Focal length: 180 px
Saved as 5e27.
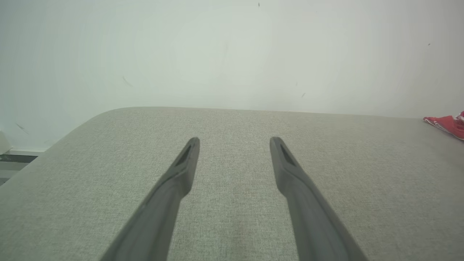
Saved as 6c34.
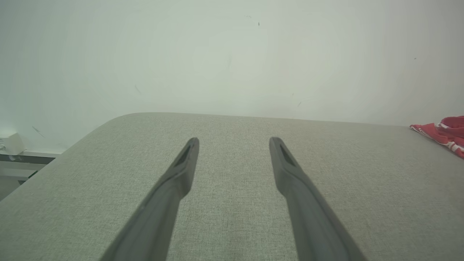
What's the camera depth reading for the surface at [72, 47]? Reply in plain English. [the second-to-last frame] Roughly 0.511 m from the viewpoint.
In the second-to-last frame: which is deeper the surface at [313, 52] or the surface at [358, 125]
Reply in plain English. That would be the surface at [313, 52].
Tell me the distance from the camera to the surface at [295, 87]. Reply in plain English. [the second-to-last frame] I'd say 0.593 m.
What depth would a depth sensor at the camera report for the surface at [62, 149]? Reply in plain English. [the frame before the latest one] Estimated at 0.296 m.
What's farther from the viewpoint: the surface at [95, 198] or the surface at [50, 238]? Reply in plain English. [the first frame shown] That would be the surface at [95, 198].
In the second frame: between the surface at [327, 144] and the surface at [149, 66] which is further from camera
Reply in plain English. The surface at [149, 66] is the more distant one.
